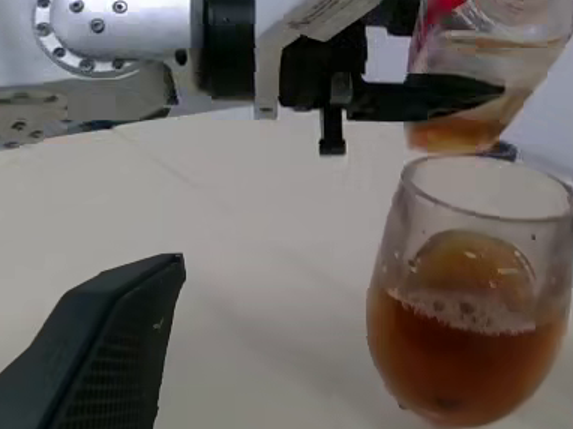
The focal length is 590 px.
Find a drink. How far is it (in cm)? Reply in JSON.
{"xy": [462, 342], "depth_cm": 20.0}
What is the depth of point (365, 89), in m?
0.26
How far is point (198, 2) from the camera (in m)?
0.25
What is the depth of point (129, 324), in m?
0.08
